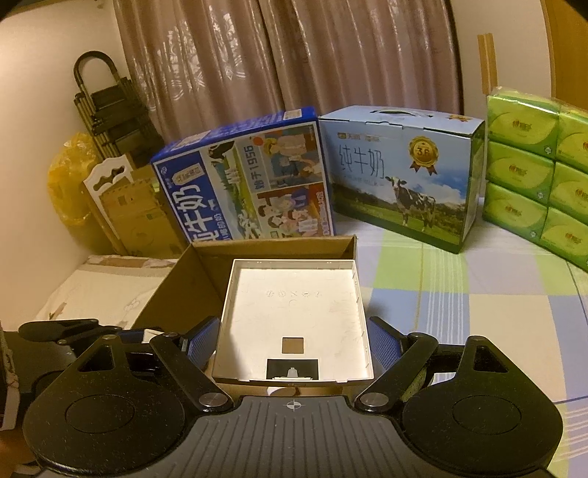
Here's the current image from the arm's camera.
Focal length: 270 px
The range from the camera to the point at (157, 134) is 1603 millimeters.
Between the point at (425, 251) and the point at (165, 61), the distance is 1737 millimeters.
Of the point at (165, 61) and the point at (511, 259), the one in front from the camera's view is the point at (511, 259).
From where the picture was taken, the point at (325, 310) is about 149 millimeters away.
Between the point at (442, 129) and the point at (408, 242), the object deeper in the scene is the point at (408, 242).
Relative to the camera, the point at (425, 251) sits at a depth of 422 millimeters.
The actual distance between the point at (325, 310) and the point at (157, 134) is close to 1938 millimeters.
